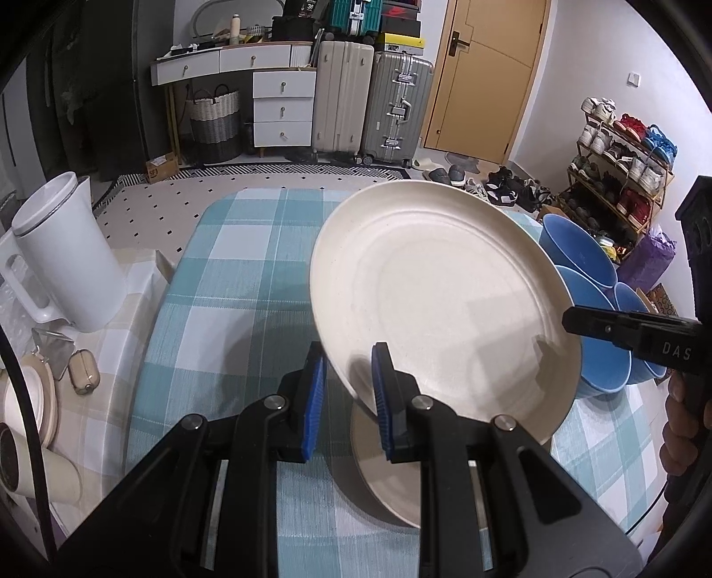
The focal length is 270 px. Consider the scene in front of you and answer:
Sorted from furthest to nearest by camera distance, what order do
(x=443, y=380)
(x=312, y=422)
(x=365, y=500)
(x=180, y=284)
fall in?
(x=180, y=284) > (x=365, y=500) > (x=443, y=380) > (x=312, y=422)

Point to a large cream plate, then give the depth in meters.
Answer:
[441,293], 0.193 meters

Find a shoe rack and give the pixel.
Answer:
(623,155)

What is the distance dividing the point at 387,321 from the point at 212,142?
211.5 cm

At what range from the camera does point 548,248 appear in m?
0.38

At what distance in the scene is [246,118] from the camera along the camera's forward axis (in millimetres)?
1790

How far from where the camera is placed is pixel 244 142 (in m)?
1.90

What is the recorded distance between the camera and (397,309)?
0.593 ft

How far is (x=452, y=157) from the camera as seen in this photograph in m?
2.49

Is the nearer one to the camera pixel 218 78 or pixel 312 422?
pixel 312 422

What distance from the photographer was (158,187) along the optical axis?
153.1 centimetres

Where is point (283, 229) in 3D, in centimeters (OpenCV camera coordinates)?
(-11.3, -8.5, 45.7)

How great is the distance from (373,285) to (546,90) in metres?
3.21

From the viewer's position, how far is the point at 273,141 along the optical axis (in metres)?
1.79

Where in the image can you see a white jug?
(67, 253)

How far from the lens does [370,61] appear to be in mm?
1378

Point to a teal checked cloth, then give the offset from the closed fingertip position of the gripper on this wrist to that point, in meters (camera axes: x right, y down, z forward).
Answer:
[240, 284], offset (-0.152, -0.026, 0.234)

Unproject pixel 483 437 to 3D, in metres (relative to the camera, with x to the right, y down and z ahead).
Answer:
(0.040, 0.047, 0.064)

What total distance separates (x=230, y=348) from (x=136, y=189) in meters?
2.03

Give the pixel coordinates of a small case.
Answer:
(82, 378)

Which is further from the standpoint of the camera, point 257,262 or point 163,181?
point 163,181

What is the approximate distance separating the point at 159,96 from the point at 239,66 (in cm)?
82.8
